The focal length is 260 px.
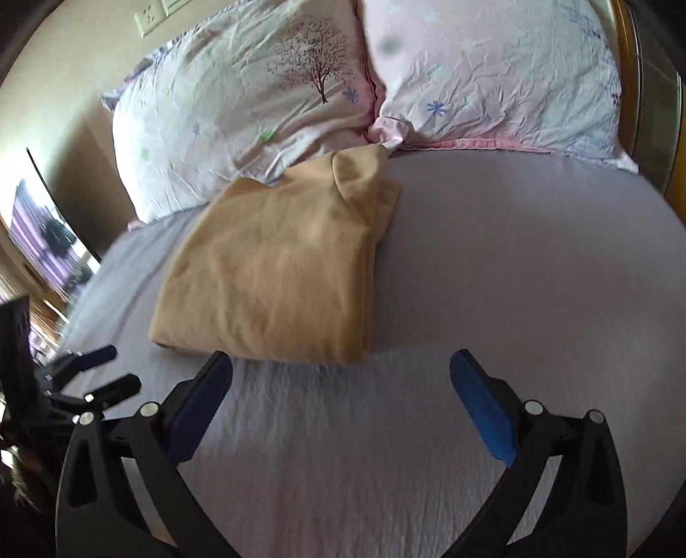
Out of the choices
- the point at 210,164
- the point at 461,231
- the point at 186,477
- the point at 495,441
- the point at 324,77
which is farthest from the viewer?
the point at 210,164

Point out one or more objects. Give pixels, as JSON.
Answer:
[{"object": "wall socket", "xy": [150, 19]}]

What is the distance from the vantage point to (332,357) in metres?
0.134

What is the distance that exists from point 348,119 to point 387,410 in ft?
1.140

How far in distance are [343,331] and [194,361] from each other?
157mm

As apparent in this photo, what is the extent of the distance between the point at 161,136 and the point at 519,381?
0.530 m

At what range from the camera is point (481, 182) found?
266mm

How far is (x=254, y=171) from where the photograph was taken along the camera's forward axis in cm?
35.6

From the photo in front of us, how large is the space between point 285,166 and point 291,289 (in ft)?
0.861

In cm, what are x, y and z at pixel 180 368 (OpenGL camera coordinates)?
(-15.0, -8.3, -20.2)

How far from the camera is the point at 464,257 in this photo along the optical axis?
0.689 ft

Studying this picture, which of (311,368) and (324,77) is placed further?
(324,77)

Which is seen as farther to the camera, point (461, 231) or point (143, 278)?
point (143, 278)

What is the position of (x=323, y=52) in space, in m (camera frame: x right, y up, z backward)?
(-0.027, 0.298, -0.252)

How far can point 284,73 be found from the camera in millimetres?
262

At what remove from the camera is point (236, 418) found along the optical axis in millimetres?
157

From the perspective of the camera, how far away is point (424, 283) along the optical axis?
0.204 m

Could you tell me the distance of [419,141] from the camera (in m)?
0.330
